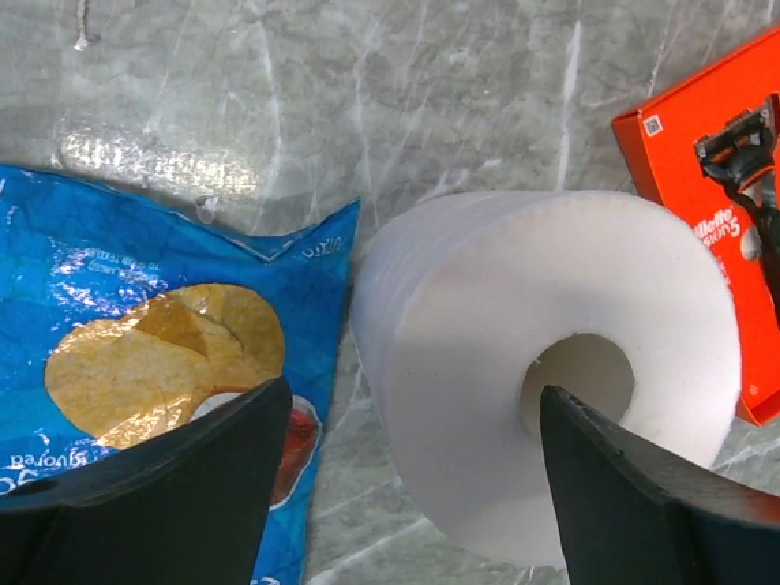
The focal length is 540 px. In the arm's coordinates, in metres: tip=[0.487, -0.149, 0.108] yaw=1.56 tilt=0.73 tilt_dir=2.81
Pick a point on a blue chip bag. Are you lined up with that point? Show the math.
Blue chip bag: pixel (92, 252)
Spot straight below the gripper: (413, 394)
Error right in the image ~ -0.088 m
Error up in the image ~ 0.037 m
Image right, in the arm's axes = (cos(yaw), sin(yaw)) = (cos(1.56), sin(1.56)) = (0.011, 1.000)
Image up, in the arm's axes = (-sin(yaw), cos(yaw)) = (-1.000, 0.011)
Move = error right * image right + error up * image up = -0.088 * (0.011, 1.000) + 0.037 * (-1.000, 0.011) = (-0.038, -0.088) m
Goal = tip + move = (0.487, -0.149) + (-0.038, -0.088) = (0.449, -0.237) m
Length of the move = sqrt((-0.038)**2 + (-0.088)**2) = 0.096 m
Lined up (within 0.02 m)? 0.096 >= 0.02, so no
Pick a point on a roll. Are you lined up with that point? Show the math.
Roll: pixel (492, 296)
Spot straight below the gripper: (413, 394)
Error right in the image ~ 0.018 m
Error up in the image ~ 0.029 m
Image right, in the arm's axes = (cos(yaw), sin(yaw)) = (cos(1.56), sin(1.56)) = (0.011, 1.000)
Image up, in the arm's axes = (-sin(yaw), cos(yaw)) = (-1.000, 0.011)
Move = error right * image right + error up * image up = 0.018 * (0.011, 1.000) + 0.029 * (-1.000, 0.011) = (-0.029, 0.018) m
Goal = tip + move = (0.487, -0.149) + (-0.029, 0.018) = (0.458, -0.131) m
Length of the move = sqrt((-0.029)**2 + 0.018**2) = 0.034 m
Lined up (within 0.02 m)? 0.034 >= 0.02, so no
